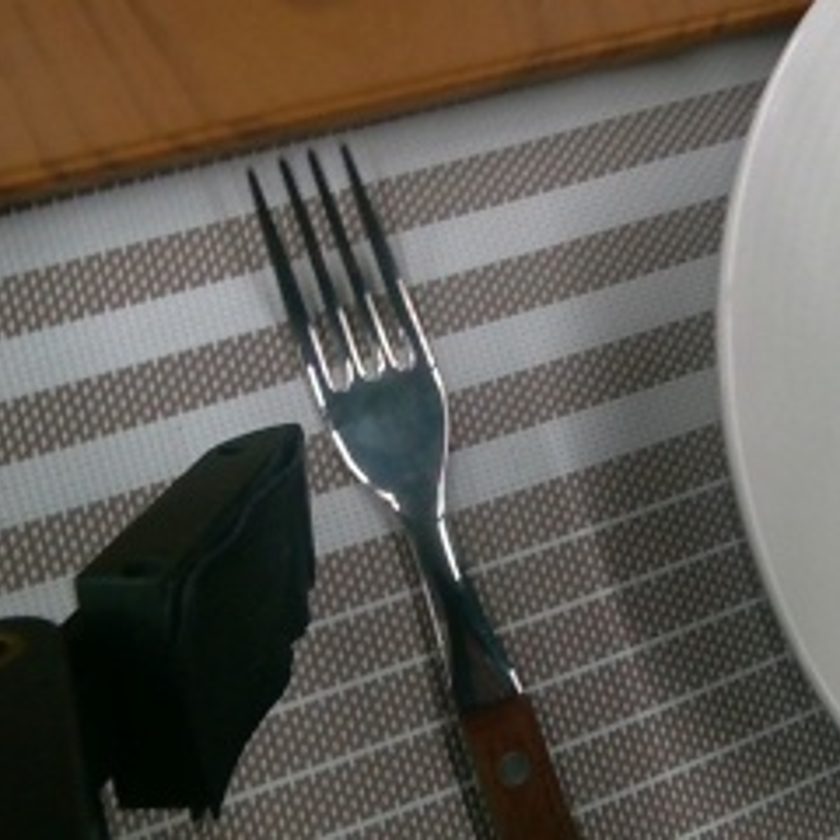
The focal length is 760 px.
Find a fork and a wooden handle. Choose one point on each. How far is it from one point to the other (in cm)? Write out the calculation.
Fork: pixel (372, 376), depth ≈ 14.9 cm
Wooden handle: pixel (526, 806), depth ≈ 14.4 cm
Gap across the image ≈ 8.7 cm
Depth gap = 14.9 − 14.4 = 0.5 cm
Straight-line distance = √(gap across the image² + depth gap²) = √(8.7² + 0.5²) = 8.7 cm
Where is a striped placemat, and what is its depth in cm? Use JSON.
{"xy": [89, 306], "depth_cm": 14.3}
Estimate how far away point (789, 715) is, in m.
0.159
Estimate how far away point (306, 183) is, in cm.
15.1
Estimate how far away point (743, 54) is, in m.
0.168
